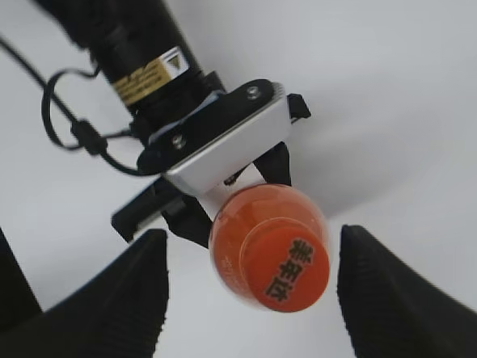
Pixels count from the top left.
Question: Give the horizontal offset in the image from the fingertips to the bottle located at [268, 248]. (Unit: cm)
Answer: Right by 0.4 centimeters

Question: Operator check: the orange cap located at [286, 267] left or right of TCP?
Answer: Right

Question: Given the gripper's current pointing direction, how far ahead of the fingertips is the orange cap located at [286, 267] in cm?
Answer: 0.8 centimeters

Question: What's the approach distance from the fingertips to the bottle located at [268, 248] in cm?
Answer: 1.1 centimeters

